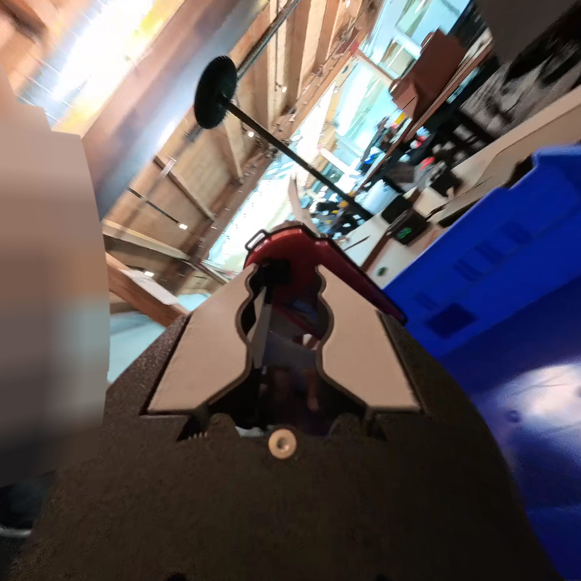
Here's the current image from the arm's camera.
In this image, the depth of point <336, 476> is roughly 47 mm.
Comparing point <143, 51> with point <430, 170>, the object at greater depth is point <430, 170>.
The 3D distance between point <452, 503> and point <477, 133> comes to 2705 mm.
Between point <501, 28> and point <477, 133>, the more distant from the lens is point <477, 133>.
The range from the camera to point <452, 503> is 44 mm.
